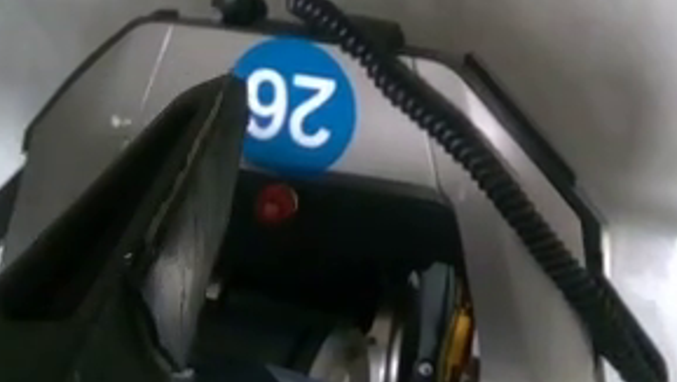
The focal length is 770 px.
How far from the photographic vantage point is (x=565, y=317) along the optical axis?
54.1 cm

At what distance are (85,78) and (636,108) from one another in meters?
0.496

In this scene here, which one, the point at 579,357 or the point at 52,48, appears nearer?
the point at 579,357

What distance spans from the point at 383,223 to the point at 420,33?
268 millimetres

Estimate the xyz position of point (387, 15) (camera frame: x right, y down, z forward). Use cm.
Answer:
(5.0, -17.7, 76.5)

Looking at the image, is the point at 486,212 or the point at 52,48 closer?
the point at 486,212

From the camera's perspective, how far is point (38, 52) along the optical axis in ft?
2.964

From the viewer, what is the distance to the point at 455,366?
0.562 metres

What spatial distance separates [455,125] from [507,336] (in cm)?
15.8

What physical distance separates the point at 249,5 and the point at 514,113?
0.224 metres

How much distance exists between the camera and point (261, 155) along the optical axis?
0.582 meters

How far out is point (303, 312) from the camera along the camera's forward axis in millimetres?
535

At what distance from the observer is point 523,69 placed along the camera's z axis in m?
0.749

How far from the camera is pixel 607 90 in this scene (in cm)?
73.2

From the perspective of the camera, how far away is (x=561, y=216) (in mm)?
534

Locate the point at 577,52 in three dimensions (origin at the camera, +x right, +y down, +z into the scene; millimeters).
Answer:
(237, -137, 729)

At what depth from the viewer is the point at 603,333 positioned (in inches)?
21.34

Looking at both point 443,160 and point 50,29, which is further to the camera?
point 50,29

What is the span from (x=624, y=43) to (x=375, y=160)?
1.051 ft

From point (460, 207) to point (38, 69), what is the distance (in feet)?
1.865

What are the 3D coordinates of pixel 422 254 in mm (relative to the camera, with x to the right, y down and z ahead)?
(63, 45, 564)
